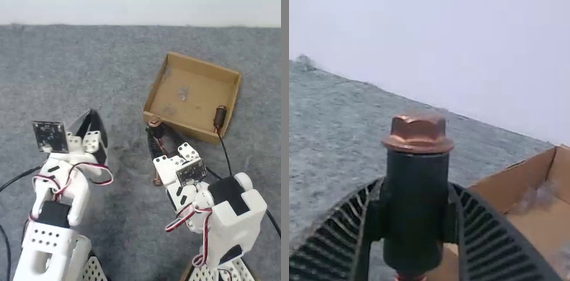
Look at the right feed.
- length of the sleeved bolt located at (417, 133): 1.7cm
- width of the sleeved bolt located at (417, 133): 1.1cm
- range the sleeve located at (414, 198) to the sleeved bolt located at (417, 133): 1.9cm
